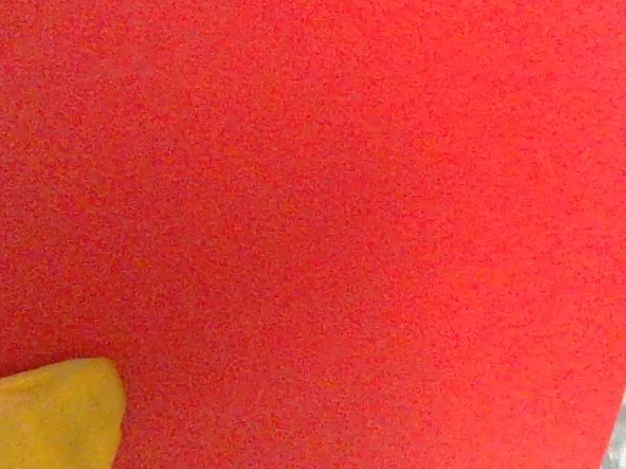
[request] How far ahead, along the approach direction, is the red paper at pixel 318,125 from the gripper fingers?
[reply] 3.6 cm
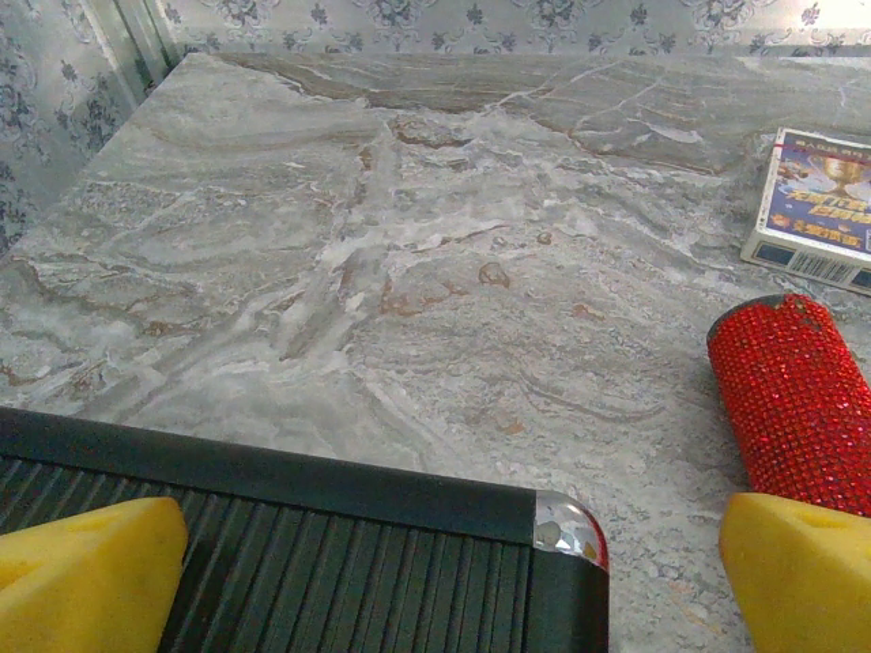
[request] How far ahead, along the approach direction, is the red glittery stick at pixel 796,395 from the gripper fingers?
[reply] 6.0 cm
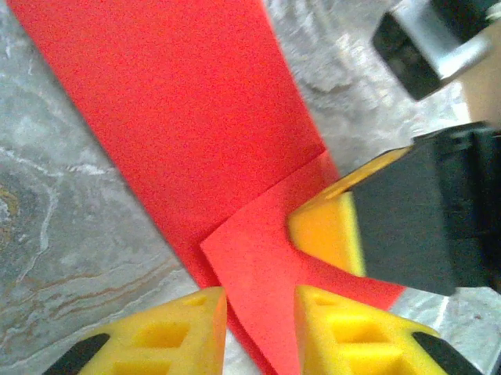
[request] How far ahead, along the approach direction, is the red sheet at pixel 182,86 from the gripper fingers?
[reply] 6.4 cm
